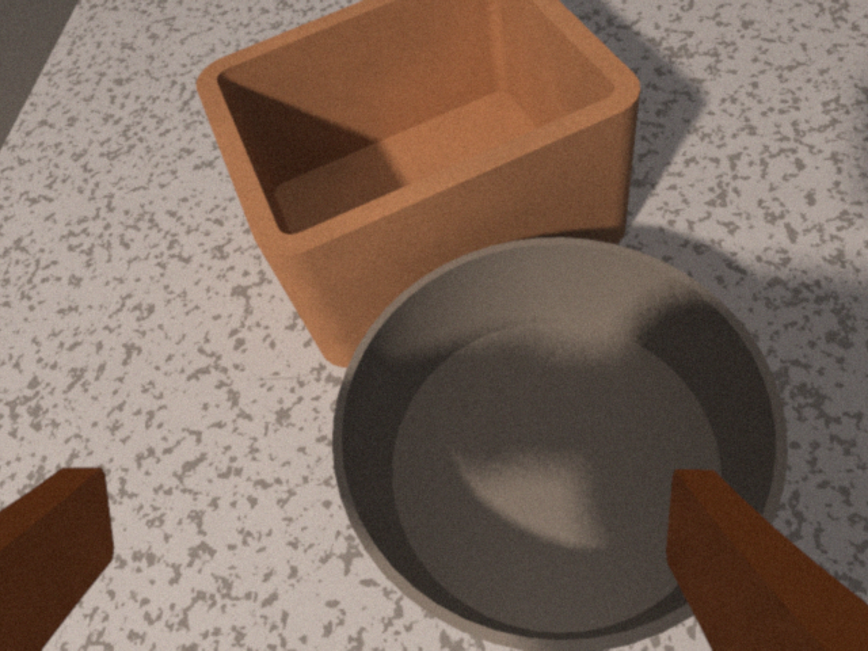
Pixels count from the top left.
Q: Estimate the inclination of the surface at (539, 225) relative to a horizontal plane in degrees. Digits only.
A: 90
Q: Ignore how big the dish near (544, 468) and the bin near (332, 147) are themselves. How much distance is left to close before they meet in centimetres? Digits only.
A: 0.5
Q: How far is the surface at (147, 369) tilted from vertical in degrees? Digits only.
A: 90
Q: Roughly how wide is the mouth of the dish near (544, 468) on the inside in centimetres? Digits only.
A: 9.7
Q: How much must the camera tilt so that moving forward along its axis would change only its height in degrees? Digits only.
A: 34
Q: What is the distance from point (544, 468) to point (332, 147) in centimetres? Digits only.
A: 14.0
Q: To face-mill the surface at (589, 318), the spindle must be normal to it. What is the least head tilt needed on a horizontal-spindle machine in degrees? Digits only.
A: 16
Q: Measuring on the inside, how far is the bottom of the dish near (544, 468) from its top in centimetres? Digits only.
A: 2.9
